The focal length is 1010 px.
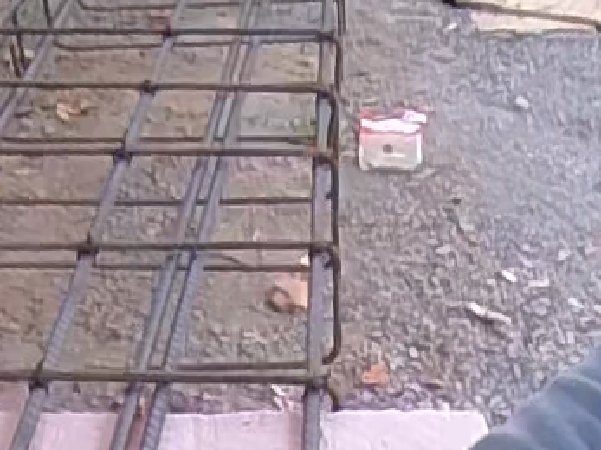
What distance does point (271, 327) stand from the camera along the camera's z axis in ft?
3.06

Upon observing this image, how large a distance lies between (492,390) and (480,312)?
0.11m

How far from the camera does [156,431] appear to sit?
0.59 meters

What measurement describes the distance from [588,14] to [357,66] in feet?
1.31

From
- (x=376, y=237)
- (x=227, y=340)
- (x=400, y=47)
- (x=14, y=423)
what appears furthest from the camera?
(x=400, y=47)

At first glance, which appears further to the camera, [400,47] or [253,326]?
[400,47]

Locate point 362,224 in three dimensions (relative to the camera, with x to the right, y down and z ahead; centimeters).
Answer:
(6.6, -0.1, 106.9)

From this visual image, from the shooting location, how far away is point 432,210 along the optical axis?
1.09 m

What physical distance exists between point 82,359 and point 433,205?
408 millimetres

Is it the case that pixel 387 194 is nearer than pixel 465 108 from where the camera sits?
Yes

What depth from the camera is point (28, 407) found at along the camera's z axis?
1.953ft

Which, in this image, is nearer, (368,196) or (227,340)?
(227,340)

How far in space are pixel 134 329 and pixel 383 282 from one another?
0.793 ft

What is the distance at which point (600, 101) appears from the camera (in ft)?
4.24

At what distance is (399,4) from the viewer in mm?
1514

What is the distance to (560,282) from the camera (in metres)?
1.00

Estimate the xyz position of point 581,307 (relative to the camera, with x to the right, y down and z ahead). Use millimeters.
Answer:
(274, 81, 972)

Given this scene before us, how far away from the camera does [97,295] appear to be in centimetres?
97.1

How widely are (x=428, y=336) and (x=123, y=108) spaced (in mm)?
476

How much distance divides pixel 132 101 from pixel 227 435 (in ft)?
2.15

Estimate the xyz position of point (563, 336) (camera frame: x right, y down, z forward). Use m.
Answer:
(0.247, 0.105, 0.934)

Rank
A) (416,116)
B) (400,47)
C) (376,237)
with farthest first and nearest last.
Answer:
(400,47) > (416,116) > (376,237)

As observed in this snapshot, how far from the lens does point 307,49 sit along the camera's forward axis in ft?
4.31
